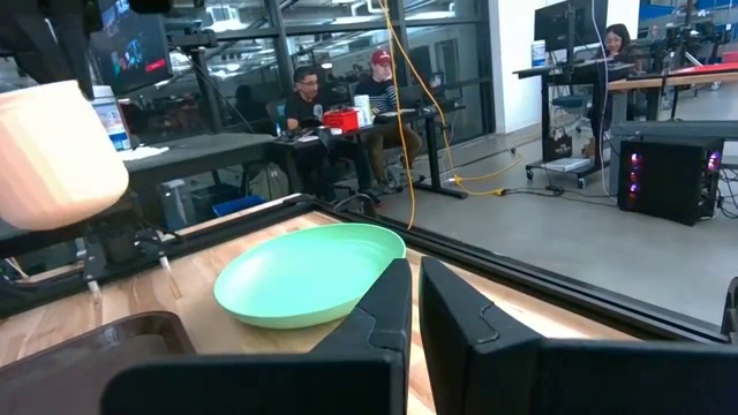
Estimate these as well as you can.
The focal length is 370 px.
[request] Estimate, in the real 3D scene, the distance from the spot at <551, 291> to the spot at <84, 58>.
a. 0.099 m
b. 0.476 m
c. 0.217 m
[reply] b.
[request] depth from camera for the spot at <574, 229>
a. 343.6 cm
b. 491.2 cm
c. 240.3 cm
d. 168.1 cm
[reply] c.
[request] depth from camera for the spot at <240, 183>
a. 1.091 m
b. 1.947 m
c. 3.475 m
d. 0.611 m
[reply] c.
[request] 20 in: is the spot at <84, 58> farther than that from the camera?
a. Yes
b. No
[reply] b.
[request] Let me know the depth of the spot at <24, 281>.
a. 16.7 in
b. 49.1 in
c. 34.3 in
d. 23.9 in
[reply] d.
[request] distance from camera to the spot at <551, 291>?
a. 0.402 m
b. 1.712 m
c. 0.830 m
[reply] a.
